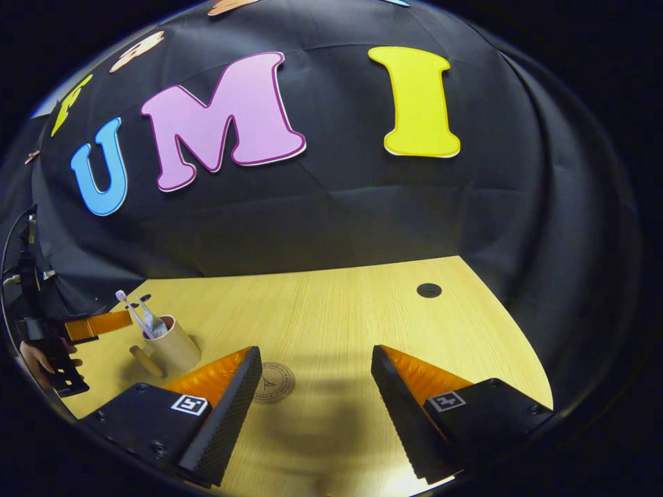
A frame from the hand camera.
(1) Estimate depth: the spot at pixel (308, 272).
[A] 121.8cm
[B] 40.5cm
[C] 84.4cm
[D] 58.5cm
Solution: D
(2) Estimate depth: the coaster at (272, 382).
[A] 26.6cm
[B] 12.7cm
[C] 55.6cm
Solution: A
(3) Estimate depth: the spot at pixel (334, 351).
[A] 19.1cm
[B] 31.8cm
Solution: B
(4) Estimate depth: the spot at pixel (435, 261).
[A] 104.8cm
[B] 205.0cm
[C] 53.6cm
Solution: C
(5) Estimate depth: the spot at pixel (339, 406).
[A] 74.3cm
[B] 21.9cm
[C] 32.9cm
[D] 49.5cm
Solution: B
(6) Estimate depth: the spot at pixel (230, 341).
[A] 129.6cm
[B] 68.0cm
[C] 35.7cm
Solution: C
